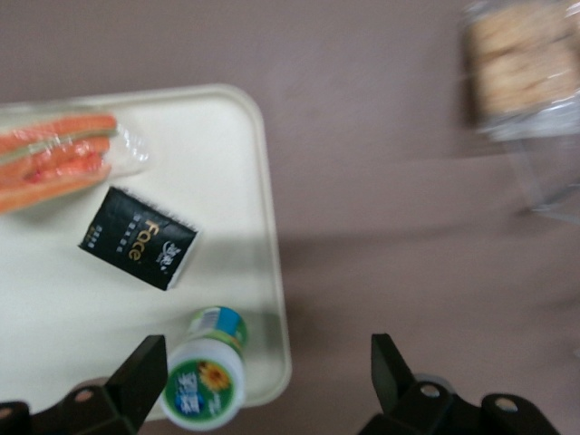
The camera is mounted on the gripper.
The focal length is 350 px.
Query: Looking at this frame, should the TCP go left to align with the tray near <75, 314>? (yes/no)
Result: Yes
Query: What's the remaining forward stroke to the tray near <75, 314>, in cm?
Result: About 13.4 cm
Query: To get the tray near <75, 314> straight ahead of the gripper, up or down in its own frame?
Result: Down
